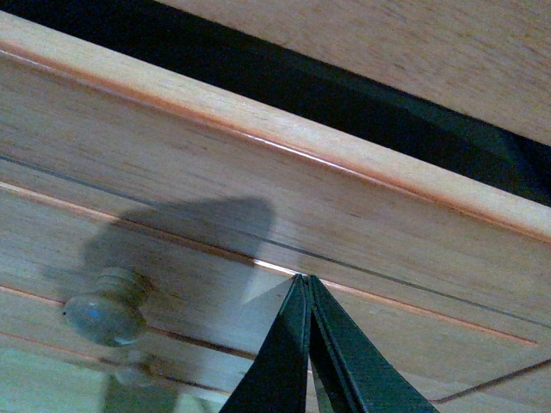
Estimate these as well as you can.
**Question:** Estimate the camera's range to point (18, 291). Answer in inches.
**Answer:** 4.8 in, roughly.

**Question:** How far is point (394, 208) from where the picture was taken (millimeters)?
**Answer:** About 70 mm from the camera.

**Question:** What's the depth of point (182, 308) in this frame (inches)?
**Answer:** Maybe 4.5 in.

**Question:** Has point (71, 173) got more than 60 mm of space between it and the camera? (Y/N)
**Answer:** Y

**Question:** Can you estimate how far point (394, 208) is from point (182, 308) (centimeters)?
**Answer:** Around 7.7 cm.

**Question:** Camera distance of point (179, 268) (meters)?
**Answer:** About 0.096 m from the camera.

